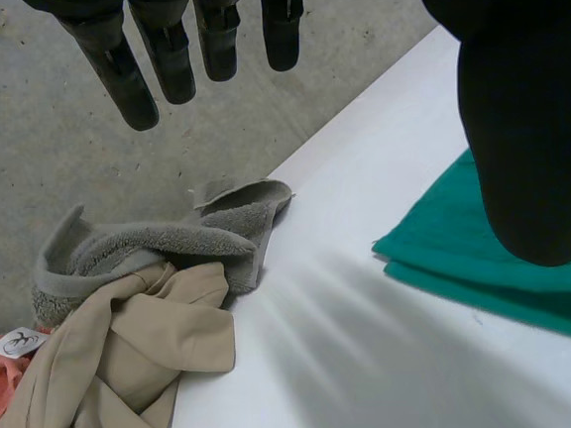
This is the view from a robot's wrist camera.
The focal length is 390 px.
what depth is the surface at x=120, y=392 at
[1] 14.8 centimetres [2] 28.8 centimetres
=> 2
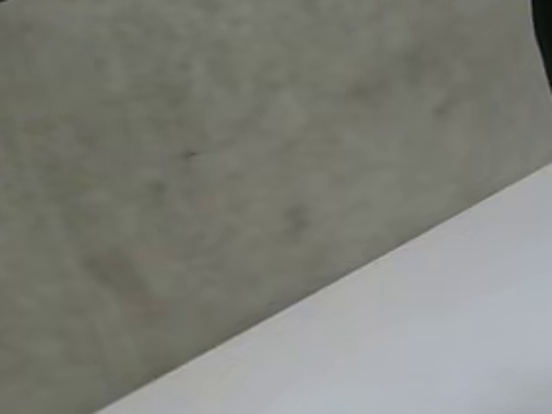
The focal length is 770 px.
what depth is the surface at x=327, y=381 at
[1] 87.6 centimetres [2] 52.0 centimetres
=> 2
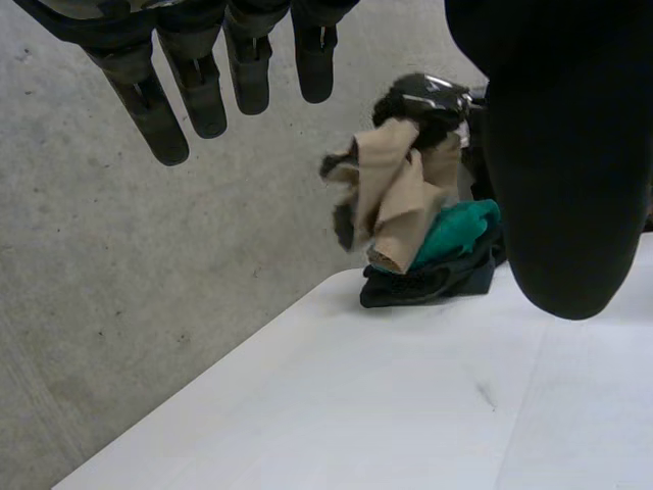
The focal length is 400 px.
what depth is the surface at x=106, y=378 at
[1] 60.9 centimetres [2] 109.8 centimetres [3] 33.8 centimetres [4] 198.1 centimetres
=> 1
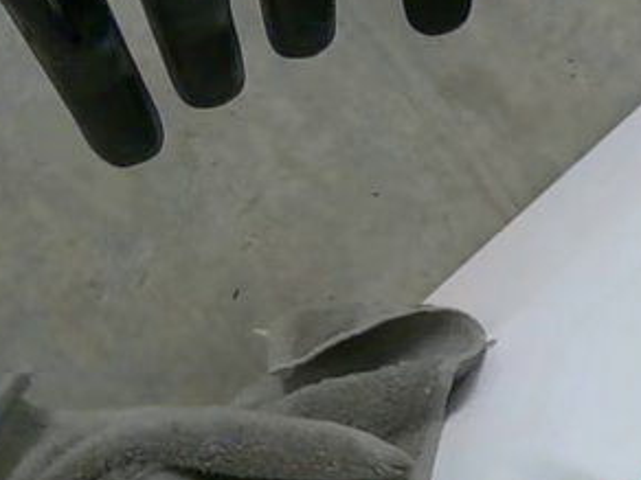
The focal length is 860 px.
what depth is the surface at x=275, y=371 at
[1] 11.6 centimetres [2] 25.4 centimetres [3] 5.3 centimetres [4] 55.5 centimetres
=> 4
